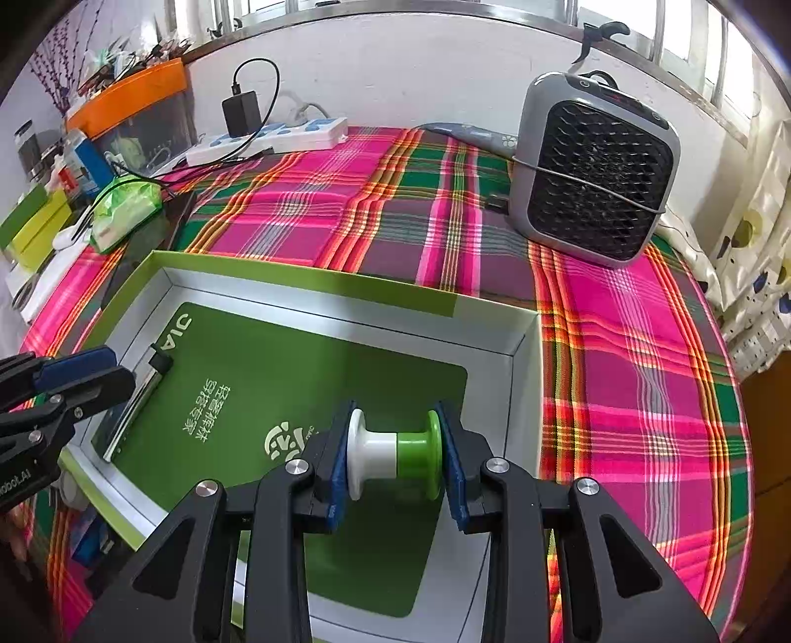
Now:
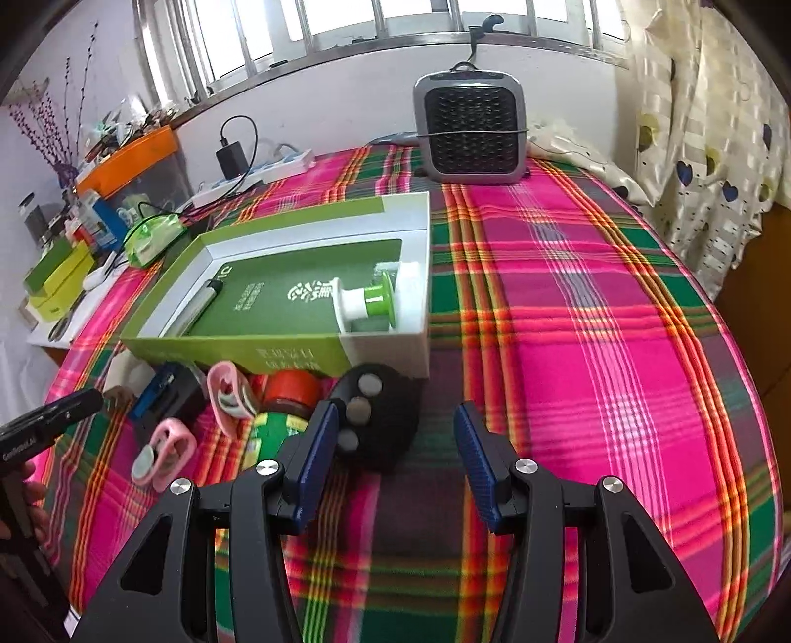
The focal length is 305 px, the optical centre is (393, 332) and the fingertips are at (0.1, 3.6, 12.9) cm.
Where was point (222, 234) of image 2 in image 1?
[184, 260]
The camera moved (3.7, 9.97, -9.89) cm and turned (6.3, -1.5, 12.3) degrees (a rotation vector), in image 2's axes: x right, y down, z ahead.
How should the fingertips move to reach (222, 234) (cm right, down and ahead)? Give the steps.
Same point in image 1: (184, 260)
Lens distortion: too large to triangulate
Estimated depth ≈ 26.2 cm
Right of the camera ≈ -17.3 cm
Down from the camera ≈ -9.9 cm
From the fingertips = (right, down, depth) - fingertips = (-17.3, -9.9, 26.2) - (0.1, 3.6, 12.9) = (-17.4, -13.5, 13.3) cm
Between the fingers? no
